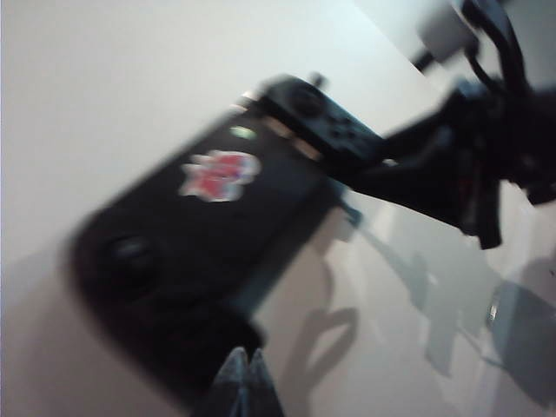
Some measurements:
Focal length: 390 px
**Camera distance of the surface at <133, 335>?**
18.0cm

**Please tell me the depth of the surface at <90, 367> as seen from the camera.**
19.2cm

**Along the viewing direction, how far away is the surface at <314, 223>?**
29.6cm

